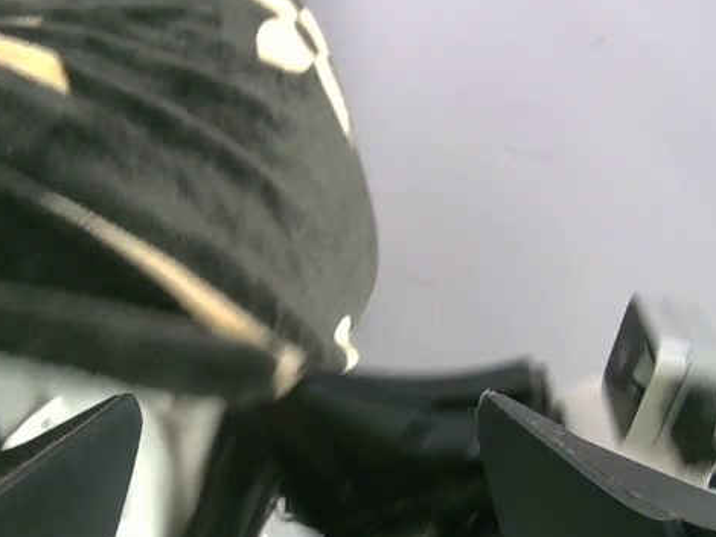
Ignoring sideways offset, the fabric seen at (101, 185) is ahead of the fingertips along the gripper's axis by 0.09 m.
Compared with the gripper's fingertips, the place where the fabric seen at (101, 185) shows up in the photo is higher.
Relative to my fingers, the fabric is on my left.
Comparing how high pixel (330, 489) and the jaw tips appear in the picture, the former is lower.
